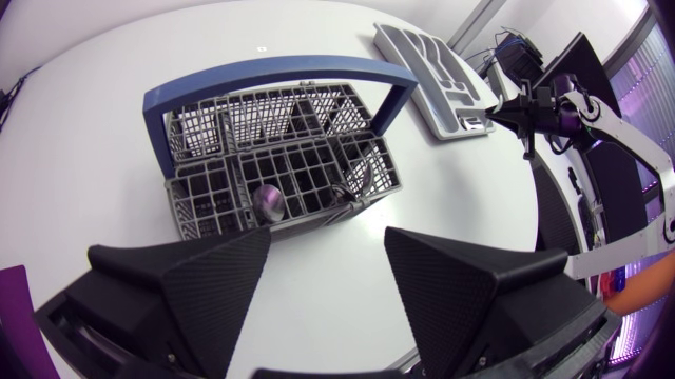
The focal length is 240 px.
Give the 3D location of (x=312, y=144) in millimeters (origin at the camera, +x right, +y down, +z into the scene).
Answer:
(-14, -26, 229)

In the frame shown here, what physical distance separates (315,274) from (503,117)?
40.9 centimetres

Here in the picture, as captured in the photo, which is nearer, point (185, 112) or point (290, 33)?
point (185, 112)

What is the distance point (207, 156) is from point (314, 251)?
18.7cm

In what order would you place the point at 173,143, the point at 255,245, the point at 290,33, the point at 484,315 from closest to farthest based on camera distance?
the point at 484,315 → the point at 255,245 → the point at 173,143 → the point at 290,33

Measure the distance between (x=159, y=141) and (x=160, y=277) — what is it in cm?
12.3

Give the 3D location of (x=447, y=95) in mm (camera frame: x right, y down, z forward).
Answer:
(302, -192, 525)

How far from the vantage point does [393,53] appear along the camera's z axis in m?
0.504

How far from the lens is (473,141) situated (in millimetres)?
530

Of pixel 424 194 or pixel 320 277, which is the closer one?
pixel 320 277

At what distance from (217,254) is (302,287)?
0.807 ft

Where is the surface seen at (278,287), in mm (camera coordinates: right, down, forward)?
(-61, 146, 270)

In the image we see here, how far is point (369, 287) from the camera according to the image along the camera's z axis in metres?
0.302

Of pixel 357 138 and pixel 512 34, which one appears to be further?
pixel 512 34

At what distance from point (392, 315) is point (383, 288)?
0.147 ft

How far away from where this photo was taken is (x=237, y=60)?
41.7cm

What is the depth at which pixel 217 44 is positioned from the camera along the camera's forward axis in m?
0.416

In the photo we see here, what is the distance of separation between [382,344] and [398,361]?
0.141ft

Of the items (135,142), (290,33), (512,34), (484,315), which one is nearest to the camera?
(484,315)

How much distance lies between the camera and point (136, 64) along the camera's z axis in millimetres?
336

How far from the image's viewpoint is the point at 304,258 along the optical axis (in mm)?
296

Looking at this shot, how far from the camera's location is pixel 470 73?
0.740 m

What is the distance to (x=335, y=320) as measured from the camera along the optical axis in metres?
0.270
